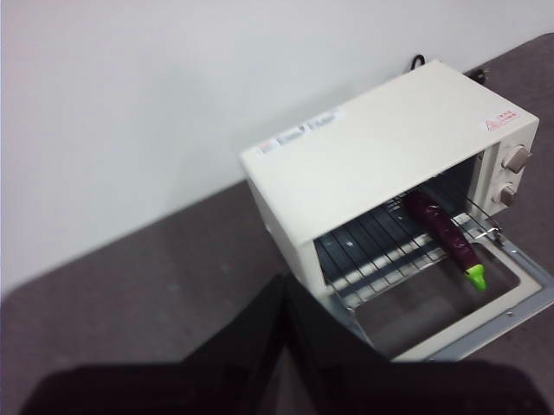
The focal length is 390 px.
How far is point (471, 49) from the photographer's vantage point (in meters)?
0.910

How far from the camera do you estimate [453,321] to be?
58.0 cm

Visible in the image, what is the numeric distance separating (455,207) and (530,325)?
194 mm

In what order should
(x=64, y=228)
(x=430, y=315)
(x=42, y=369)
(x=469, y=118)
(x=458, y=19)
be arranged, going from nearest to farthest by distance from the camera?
(x=469, y=118) → (x=430, y=315) → (x=42, y=369) → (x=64, y=228) → (x=458, y=19)

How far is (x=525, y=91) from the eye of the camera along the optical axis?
0.860 meters

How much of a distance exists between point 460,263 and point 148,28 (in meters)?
0.557

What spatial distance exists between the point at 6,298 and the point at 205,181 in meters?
0.455

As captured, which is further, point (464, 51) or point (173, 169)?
point (464, 51)

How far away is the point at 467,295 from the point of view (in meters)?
0.601

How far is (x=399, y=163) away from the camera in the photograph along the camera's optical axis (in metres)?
0.510

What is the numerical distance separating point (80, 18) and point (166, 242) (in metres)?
0.421

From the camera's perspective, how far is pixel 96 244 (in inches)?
31.95

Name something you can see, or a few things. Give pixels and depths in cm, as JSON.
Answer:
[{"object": "eggplant", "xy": [446, 233], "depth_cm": 56.3}]

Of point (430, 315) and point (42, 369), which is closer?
point (430, 315)

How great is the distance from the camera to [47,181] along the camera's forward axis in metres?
0.668

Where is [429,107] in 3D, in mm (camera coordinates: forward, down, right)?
(568, -145, 210)

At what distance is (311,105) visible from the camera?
80.8 cm

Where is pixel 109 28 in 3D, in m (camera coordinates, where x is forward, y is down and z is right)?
(0.556, -0.252, -0.245)
